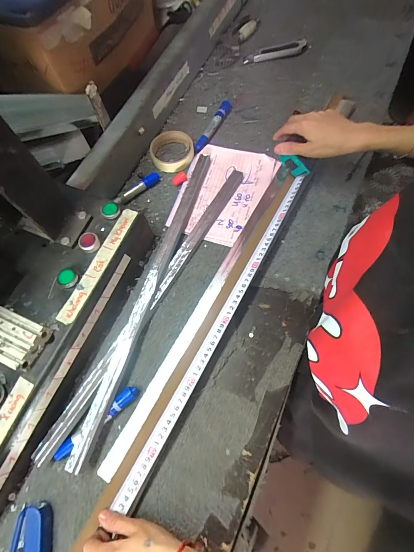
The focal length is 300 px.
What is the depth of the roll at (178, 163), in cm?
59.8
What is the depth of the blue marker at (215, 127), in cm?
62.1
